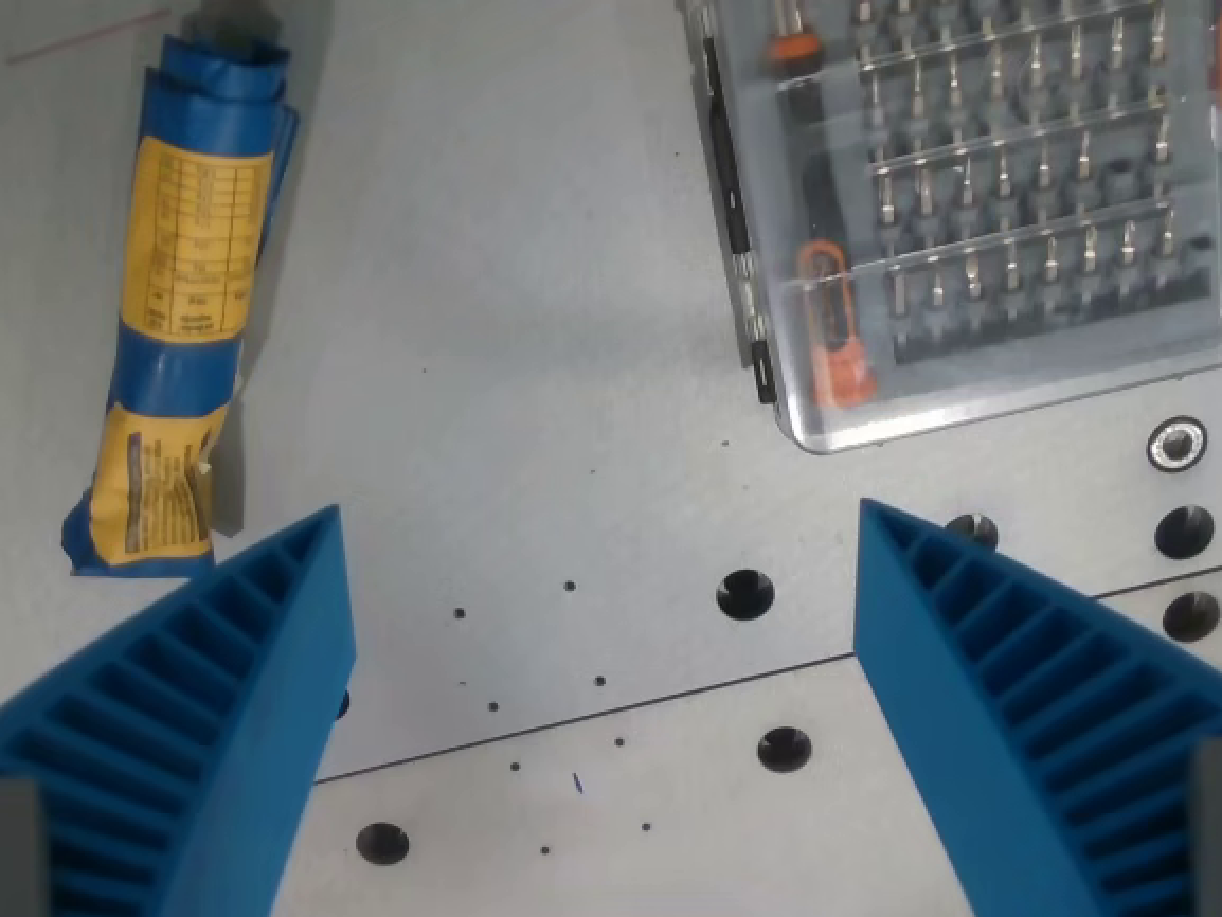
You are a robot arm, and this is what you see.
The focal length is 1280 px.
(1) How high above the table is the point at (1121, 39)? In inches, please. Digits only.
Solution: 0.6
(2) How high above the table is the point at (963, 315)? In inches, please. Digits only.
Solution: 0.7
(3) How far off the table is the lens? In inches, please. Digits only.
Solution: 14.1
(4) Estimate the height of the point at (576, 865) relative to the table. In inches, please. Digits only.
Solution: 0.0
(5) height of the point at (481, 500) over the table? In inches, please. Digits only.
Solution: 0.0
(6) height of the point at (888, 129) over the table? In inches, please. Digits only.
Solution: 0.7
